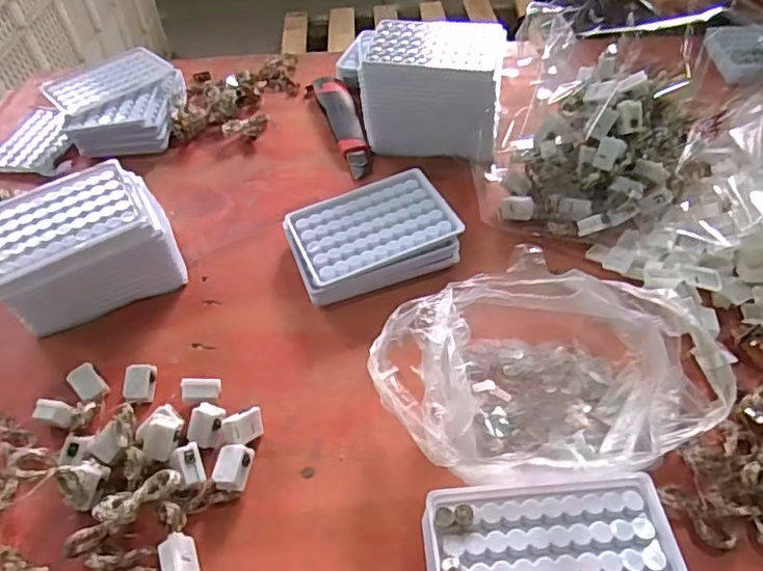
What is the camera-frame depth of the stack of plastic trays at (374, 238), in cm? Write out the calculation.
Edges: (296, 266), (453, 210)
True span across the view ≈ 14.4 cm
Span in the image = √((453 - 296)² + (266 - 210)²) = 167 px
Focal length ≈ 600 px
Depth = focal length · true span / span in the image = 600 · 14.4 / 167 = 51.7 cm
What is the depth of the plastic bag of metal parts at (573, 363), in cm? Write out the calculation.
Edges: (367, 363), (732, 363)
True span across the view ≈ 24.4 cm
Span in the image = 732 - 367 = 365 px
Depth = focal length · true span / span in the image = 600 · 24.4 / 365 = 40.1 cm
